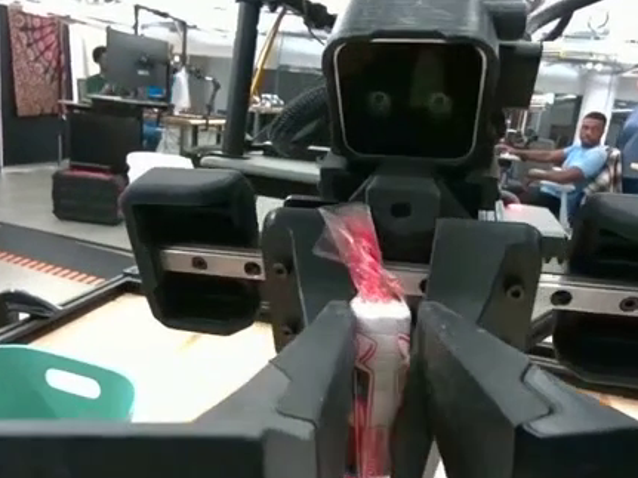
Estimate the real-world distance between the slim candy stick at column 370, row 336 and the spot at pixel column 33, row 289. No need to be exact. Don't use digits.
Three hundred sixteen centimetres.

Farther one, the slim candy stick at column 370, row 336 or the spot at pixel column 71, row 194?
The spot at pixel column 71, row 194.

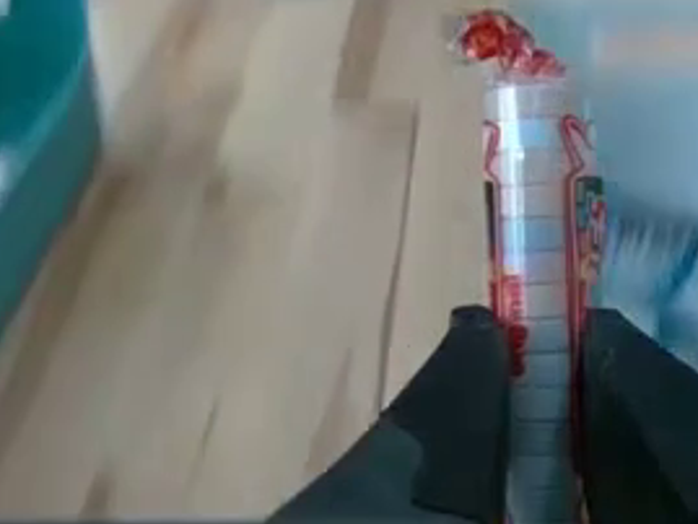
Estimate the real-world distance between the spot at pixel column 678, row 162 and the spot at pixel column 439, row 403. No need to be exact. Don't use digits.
Twenty-nine centimetres.

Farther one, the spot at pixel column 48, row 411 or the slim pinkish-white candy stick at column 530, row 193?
The spot at pixel column 48, row 411.

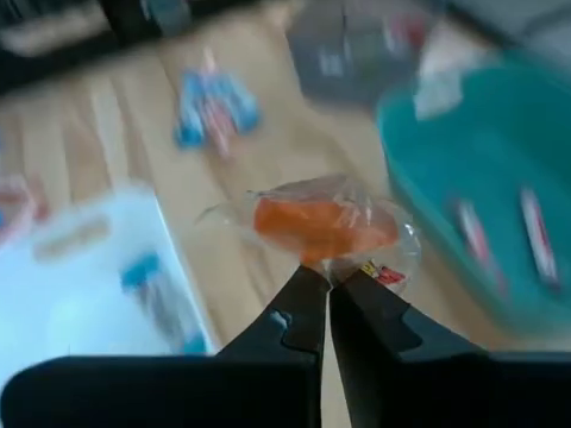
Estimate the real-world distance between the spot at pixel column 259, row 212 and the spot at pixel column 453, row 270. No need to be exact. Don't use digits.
Twenty-three centimetres.

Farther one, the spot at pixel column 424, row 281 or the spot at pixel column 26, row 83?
The spot at pixel column 26, row 83.

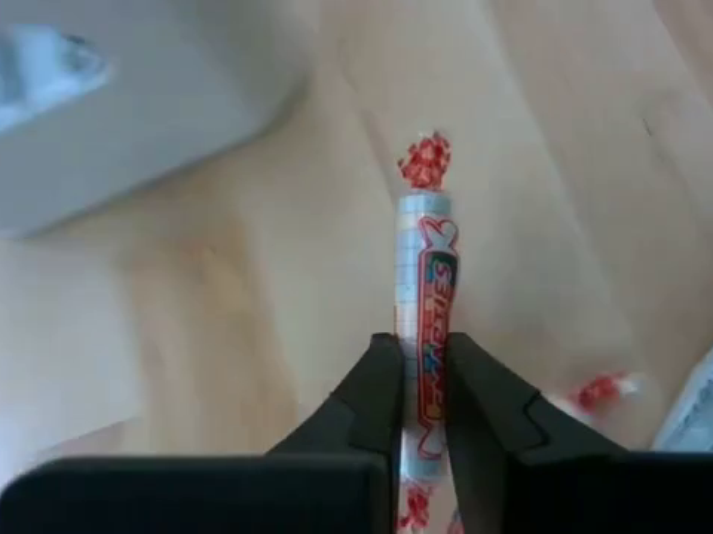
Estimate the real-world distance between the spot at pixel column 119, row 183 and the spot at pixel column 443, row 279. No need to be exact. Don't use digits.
Ten centimetres.

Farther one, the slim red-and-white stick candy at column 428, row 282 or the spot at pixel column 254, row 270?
The spot at pixel column 254, row 270.

